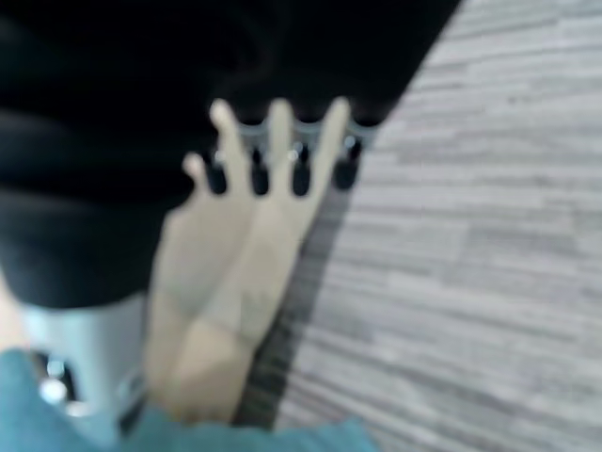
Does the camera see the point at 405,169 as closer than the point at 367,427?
No

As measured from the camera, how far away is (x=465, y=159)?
614 millimetres

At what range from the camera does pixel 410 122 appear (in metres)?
0.727

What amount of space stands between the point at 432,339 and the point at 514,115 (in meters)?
0.511

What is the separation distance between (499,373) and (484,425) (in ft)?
0.233

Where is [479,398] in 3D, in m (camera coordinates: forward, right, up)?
(0.402, 0.260, -0.214)

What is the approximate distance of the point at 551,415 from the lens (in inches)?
14.30

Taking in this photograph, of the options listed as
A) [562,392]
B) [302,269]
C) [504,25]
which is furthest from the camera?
[504,25]

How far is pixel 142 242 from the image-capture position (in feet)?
0.228

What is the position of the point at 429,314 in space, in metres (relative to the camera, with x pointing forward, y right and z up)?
(0.483, 0.231, -0.119)

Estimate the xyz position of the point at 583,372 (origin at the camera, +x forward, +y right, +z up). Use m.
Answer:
(0.372, 0.378, -0.168)

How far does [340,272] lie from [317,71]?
537 millimetres

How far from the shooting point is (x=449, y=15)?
0.199ft

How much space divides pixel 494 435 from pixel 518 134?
549mm

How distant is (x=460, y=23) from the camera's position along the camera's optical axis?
0.850 meters

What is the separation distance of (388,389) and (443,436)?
0.277ft

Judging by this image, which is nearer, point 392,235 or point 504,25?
point 392,235

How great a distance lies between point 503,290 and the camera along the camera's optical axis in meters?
0.460

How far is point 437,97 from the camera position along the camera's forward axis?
0.735 metres

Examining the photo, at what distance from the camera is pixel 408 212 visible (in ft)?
1.965

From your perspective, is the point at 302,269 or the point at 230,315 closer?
the point at 230,315

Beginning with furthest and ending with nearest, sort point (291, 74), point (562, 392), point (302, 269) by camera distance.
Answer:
point (302, 269), point (562, 392), point (291, 74)

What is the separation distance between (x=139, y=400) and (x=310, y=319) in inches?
18.02
